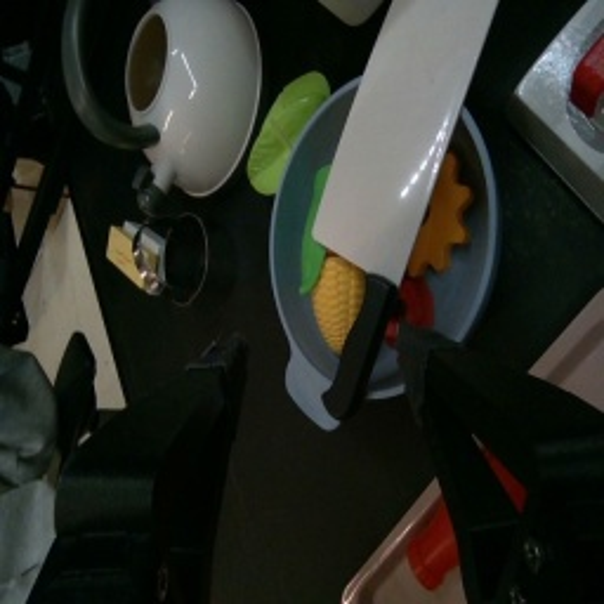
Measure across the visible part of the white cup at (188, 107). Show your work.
True span: about 12.0 cm
Edge pixels: (74, 107), (258, 107)
Span in the image = 258 - 74 = 184 px
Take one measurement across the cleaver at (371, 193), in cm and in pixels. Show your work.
True span: about 5.0 cm
Edge pixels: (328, 179), (424, 212)
Span in the image = sqrt((424 - 328)^2 + (212 - 179)^2) = 102 px
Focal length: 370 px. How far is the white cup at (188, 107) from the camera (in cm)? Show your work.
Depth = focal length * true span / span in the image = 370 * 12.0 / 184 = 24.1 cm
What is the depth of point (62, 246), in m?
2.130
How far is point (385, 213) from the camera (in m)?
0.168
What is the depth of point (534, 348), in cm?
18.0
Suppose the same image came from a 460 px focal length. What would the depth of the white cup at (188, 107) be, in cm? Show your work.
Depth = focal length * true span / span in the image = 460 * 12.0 / 184 = 30.0 cm
